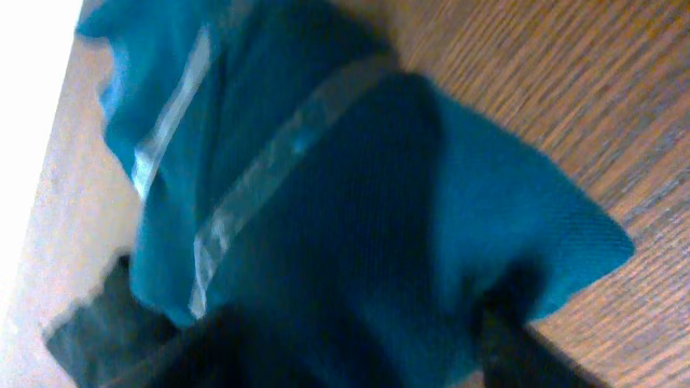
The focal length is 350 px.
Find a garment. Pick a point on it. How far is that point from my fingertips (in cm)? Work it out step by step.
Where the fingertips would meet: at (341, 321), depth ≈ 9.5 cm
Garment: at (421, 208), depth ≈ 8.5 cm
Ahead = object depth - fingertip depth = 8.5 - 9.5 = -1.0 cm
Right of the fingertips ≈ 1.9 cm
Down from the fingertips ≈ -3.1 cm
Distance = √(ahead² + right² + down²) = √((-1.0)² + 1.9² + (-3.1)²) = 3.8 cm
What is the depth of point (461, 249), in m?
0.084
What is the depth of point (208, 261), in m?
0.105
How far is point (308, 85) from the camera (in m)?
0.106
